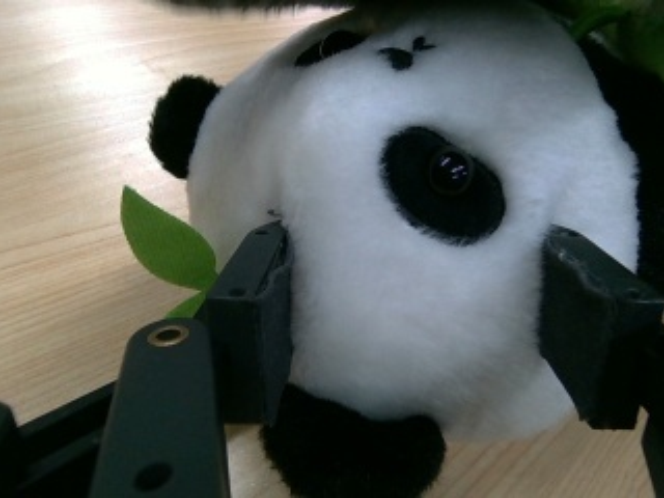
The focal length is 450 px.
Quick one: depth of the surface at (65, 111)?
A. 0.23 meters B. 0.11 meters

A

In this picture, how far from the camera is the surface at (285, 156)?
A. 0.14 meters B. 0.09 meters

B

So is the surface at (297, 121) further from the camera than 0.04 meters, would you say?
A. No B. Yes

B

